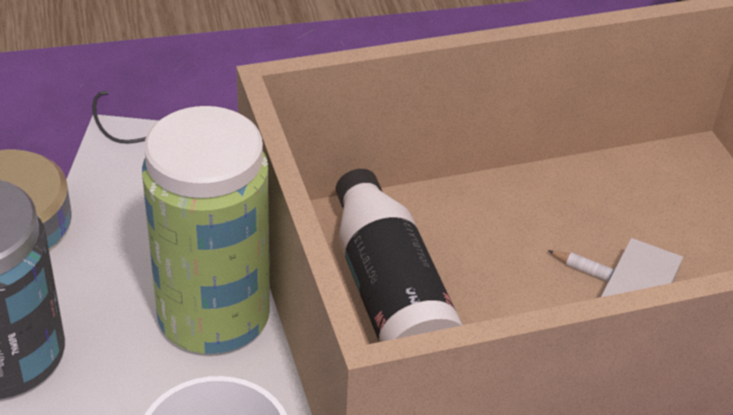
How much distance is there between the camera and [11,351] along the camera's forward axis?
0.744m

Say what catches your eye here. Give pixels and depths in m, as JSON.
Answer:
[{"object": "jar", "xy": [207, 228], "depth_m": 0.725}]

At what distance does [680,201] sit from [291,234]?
0.329 m

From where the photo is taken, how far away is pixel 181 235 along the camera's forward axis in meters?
0.731

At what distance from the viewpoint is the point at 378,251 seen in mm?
807

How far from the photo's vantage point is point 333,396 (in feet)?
2.297

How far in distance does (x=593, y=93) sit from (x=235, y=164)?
319 mm

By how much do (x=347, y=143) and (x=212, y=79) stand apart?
0.582 ft

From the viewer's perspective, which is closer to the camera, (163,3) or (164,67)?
(164,67)

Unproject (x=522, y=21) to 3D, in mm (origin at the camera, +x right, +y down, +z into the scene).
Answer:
(132, -158, 1087)

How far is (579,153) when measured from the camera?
95.9 centimetres

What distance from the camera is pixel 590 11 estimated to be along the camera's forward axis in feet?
3.613

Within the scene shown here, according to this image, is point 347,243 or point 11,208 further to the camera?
point 347,243

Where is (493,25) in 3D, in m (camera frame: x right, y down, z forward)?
(0.107, -0.153, 1.080)

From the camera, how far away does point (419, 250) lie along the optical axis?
81.1 cm

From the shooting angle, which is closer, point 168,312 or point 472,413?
point 472,413

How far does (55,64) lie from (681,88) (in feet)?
1.590

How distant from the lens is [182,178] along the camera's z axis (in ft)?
2.314
